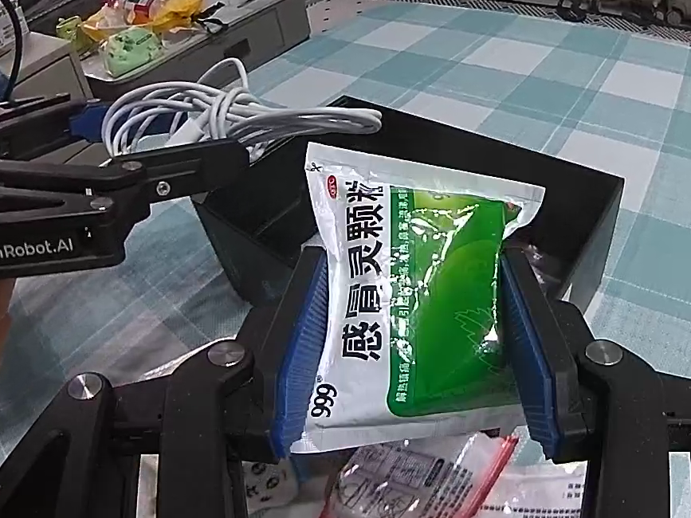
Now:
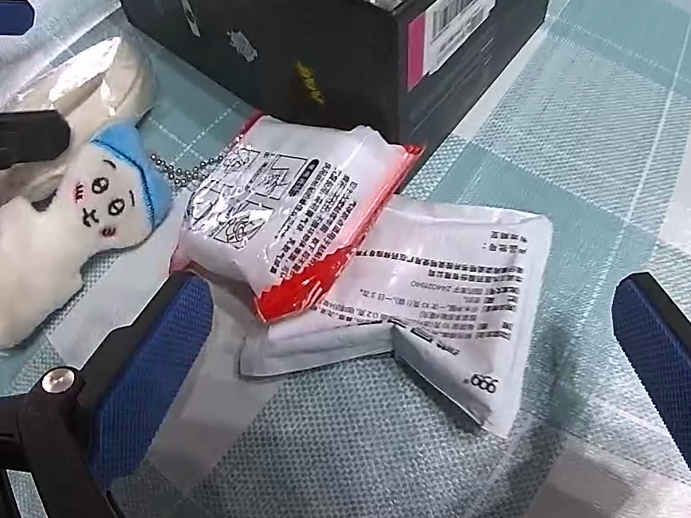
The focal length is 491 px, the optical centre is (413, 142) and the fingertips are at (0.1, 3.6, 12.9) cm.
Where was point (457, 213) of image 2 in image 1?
[541, 470]
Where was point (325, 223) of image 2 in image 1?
[452, 502]
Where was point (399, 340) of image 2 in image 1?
out of view
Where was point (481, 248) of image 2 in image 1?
[562, 496]
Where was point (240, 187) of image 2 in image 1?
[381, 475]
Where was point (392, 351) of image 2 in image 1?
out of view
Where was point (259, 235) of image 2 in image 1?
[406, 515]
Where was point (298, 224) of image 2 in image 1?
[434, 506]
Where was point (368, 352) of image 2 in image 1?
out of view
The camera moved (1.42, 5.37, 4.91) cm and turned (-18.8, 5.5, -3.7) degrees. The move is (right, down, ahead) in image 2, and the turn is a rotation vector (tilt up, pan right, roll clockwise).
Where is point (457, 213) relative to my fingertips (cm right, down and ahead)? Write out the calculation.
In image 1: (541, 470)
Lens distortion: too large to triangulate
Depth ≈ 14.7 cm
Right of the camera = (x − centre x) × depth ÷ focal length = (457 − 413) × 14.7 ÷ 491 = 1.3 cm
Down from the camera = (y − centre y) × depth ÷ focal length = (213 − 142) × 14.7 ÷ 491 = 2.1 cm
Offset = (right, down, depth) − fingertips = (1.3, 2.1, 14.7) − (0.1, 3.6, 12.9) = (1.2, -1.5, 1.8) cm
Would closing now pinch that exact spot? no
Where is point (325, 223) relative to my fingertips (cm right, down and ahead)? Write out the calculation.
In image 1: (452, 502)
Lens distortion: too large to triangulate
Depth ≈ 11.8 cm
Right of the camera = (x − centre x) × depth ÷ focal length = (325 − 413) × 11.8 ÷ 491 = -2.1 cm
Down from the camera = (y − centre y) × depth ÷ focal length = (223 − 142) × 11.8 ÷ 491 = 1.9 cm
Offset = (right, down, depth) − fingertips = (-2.1, 1.9, 11.8) − (0.1, 3.6, 12.9) = (-2.2, -1.7, -1.1) cm
Would closing now pinch that exact spot? no
